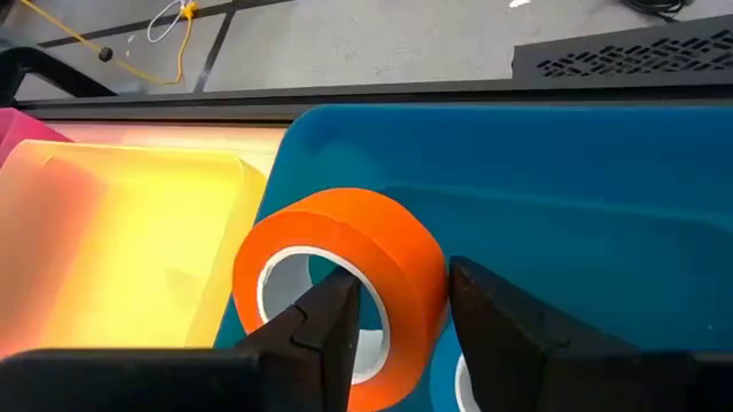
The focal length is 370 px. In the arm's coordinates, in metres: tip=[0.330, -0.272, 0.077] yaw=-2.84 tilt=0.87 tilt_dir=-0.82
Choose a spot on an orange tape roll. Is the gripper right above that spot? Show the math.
Orange tape roll: pixel (401, 272)
Where the gripper would land: (404, 271)
Gap right in the picture ≈ 0.008 m
Gap up in the picture ≈ -0.006 m
Picture right, in the arm's axes = (cos(yaw), sin(yaw)) = (cos(-2.84), sin(-2.84)) = (-0.955, -0.297)
Picture up, in the arm's axes = (-sin(yaw), cos(yaw)) = (0.297, -0.955)
Move = gap right * picture right + gap up * picture up = 0.008 * (-0.955, -0.297) + (-0.006) * (0.297, -0.955) = (-0.009, 0.003) m
New position = tip + move = (0.330, -0.272) + (-0.009, 0.003) = (0.321, -0.269) m
Distance to move = sqrt((-0.009)^2 + 0.003^2) = 0.009 m
Lined up (within 0.02 m)? 0.009 < 0.02, so yes
